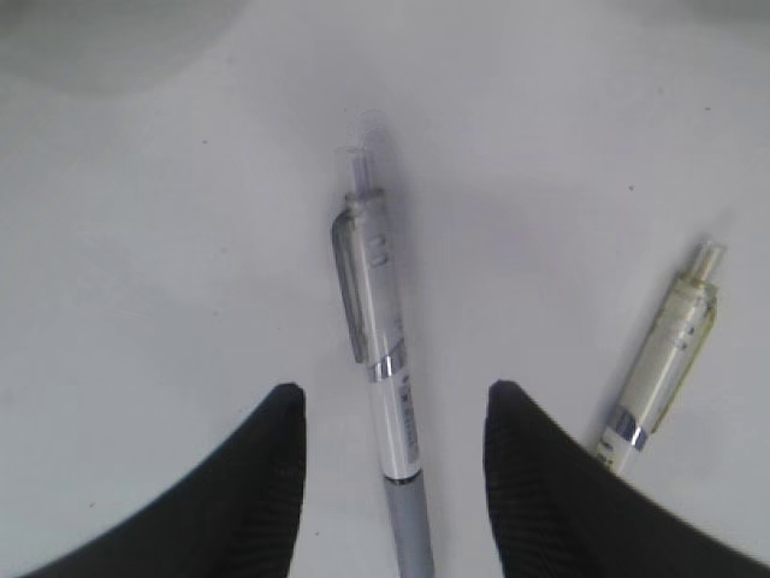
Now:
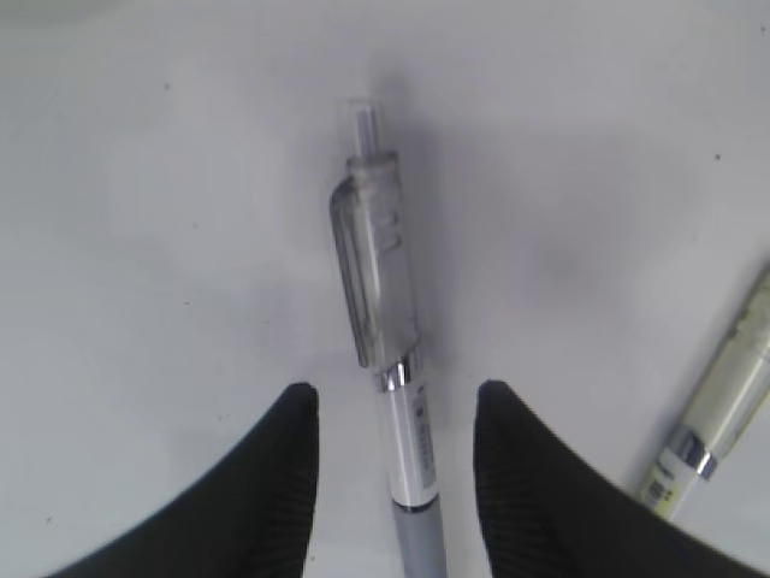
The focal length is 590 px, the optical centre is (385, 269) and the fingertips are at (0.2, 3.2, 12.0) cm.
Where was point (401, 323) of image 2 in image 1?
[388, 324]
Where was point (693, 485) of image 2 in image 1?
[629, 455]
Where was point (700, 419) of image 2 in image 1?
[632, 400]
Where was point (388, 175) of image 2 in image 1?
[377, 206]
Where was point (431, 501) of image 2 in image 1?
[415, 474]
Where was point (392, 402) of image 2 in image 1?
[382, 390]
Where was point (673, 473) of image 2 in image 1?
[612, 446]
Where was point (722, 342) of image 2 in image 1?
[646, 335]
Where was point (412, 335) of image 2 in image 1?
[397, 334]
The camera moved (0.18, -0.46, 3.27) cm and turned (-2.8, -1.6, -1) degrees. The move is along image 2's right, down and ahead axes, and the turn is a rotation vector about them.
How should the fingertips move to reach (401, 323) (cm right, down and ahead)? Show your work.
In image 1: (388, 324)
Lens distortion: small
With the camera's turn undone = (388, 324) rotated by (2.8, 1.6, 1) degrees = (404, 295)
Disparity in y = 295 − 323 = -28 px
Pixels from centre = 295 − 269 = 26 px
Depth = (focal length × move down − pixels from centre × move ahead) ÷ disparity = (590 × (-0.46) − 26 × 3.27) ÷ (-28) = (-271.4 − 85.02) ÷ (-28) = -356.42 ÷ (-28) = 12.7 cm
Right of the camera = (x − centre x) × depth ÷ focal length = (401 − 385) × 12.7 ÷ 590 = 0.3 cm
Down from the camera = (y − centre y) × depth ÷ focal length = (323 − 269) × 12.7 ÷ 590 = 1.2 cm
Offset = (right, down, depth) − fingertips = (0.3, 1.2, 12.7) − (0.2, 3.2, 12.0) = (0.1, -2.0, 0.7) cm
Would closing now pinch that exact spot? maybe
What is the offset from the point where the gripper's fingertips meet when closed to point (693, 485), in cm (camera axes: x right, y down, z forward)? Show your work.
In image 1: (629, 455)
Lens distortion: small
With the camera's turn undone = (629, 455) rotated by (2.8, 1.6, 1) degrees = (642, 430)
Disparity in y = 430 − 485 = -55 px
Pixels from centre = 430 − 269 = 161 px
Depth = (focal length × move down − pixels from centre × move ahead) ÷ disparity = (590 × (-0.46) − 161 × 3.27) ÷ (-55) = (-271.4 − 526.47) ÷ (-55) = -797.87 ÷ (-55) = 14.5 cm
Right of the camera = (x − centre x) × depth ÷ focal length = (693 − 385) × 14.5 ÷ 590 = 7.6 cm
Down from the camera = (y − centre y) × depth ÷ focal length = (485 − 269) × 14.5 ÷ 590 = 5.3 cm
Offset = (right, down, depth) − fingertips = (7.6, 5.3, 14.5) − (0.2, 3.2, 12.0) = (7.4, 2.1, 2.5) cm
Would closing now pinch that exact spot? no
